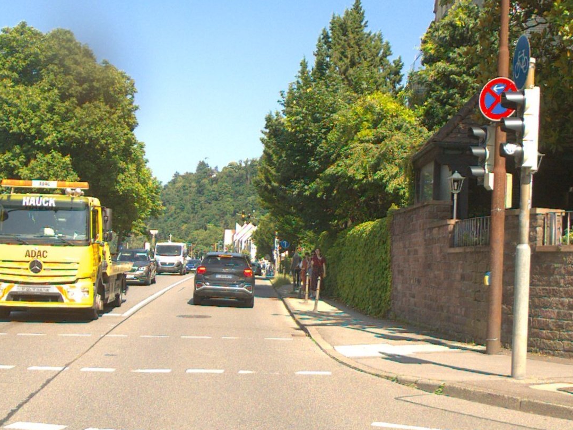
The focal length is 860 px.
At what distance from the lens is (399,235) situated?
65.8 feet

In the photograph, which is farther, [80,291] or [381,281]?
[381,281]

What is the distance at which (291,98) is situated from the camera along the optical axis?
31.8 metres

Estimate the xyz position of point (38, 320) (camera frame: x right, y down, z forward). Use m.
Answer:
(-5.30, 2.14, 18.01)

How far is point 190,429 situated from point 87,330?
9481 mm

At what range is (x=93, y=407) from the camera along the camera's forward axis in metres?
8.06

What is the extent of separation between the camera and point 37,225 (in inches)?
741

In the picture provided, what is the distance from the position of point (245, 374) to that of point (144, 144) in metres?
59.3

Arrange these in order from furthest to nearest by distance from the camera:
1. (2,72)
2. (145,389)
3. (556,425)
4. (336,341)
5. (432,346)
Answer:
(2,72) > (336,341) > (432,346) > (145,389) > (556,425)

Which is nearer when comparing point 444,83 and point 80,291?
point 80,291

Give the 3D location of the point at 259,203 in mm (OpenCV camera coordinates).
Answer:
(-2237, -910, 70013)

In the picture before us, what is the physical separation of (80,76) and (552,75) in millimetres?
51962

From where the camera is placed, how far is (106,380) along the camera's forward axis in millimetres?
9781

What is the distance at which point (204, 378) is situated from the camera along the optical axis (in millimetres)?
10093

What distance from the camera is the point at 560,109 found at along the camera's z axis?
16195 millimetres

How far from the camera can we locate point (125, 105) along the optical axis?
63494 mm

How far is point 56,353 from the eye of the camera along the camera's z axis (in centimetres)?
1242

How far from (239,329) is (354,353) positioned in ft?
16.0

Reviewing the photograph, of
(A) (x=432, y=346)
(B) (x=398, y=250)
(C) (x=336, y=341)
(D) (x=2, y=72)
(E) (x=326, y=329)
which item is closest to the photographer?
(A) (x=432, y=346)

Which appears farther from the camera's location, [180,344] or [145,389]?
[180,344]

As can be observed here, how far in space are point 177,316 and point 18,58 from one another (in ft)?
153

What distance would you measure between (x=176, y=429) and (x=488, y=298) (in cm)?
763

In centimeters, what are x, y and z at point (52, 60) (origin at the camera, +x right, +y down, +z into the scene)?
(-1742, -1096, 6334)
